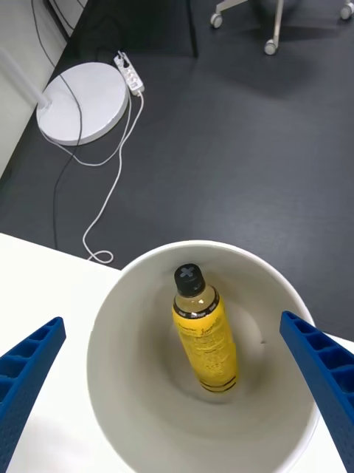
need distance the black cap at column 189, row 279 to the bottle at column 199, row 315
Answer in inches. 1.7 in
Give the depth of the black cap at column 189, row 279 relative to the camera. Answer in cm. 30.4 cm
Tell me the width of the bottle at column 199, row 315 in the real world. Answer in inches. 2.3 in
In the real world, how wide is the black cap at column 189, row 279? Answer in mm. 29 mm
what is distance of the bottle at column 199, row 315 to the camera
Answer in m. 0.312 m
